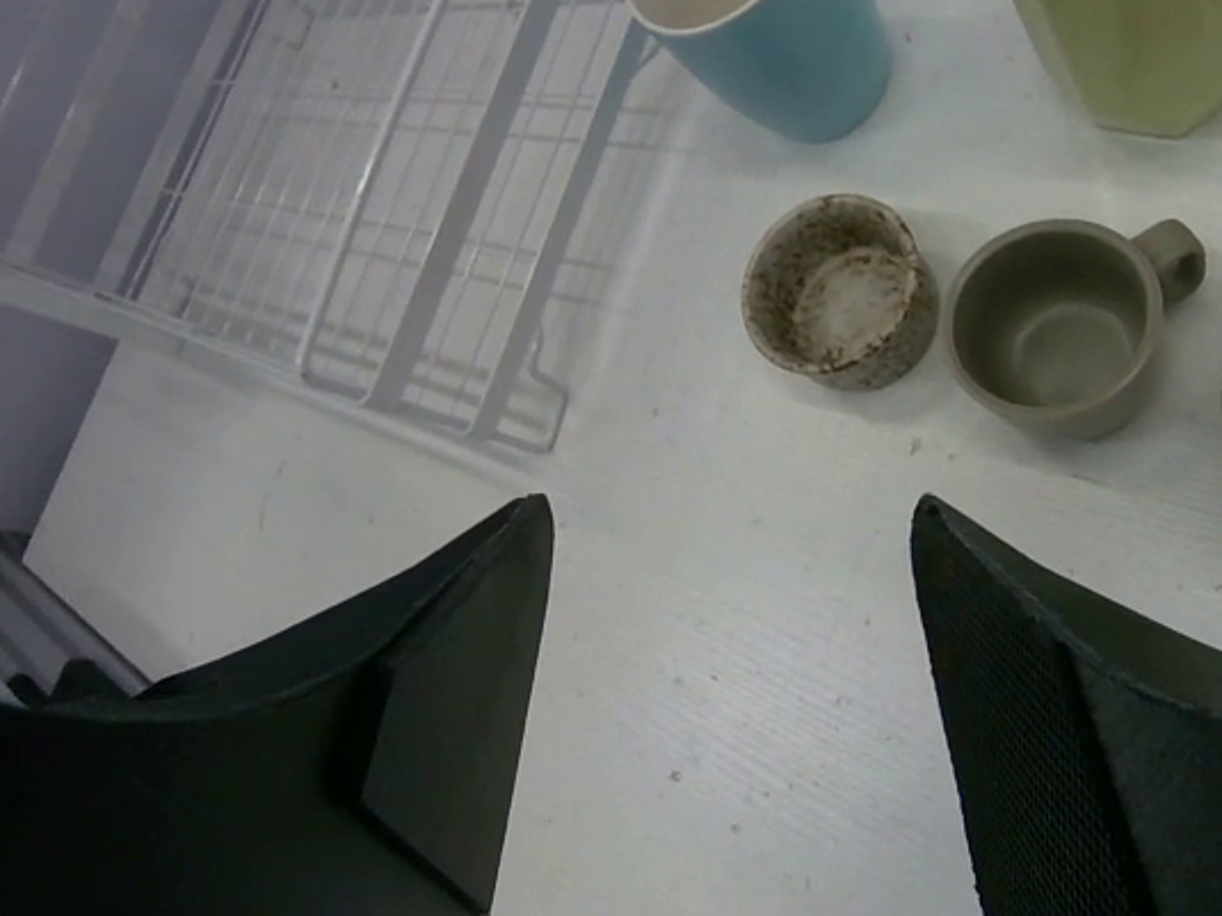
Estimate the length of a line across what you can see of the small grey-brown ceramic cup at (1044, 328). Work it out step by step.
Physical size ≈ 6.5 cm
Edge pixels: (946, 328), (1163, 328)
Size in the image = 1163 − 946 = 217 px
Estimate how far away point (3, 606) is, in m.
0.64
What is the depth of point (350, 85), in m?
0.62
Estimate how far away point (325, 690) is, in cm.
7.0
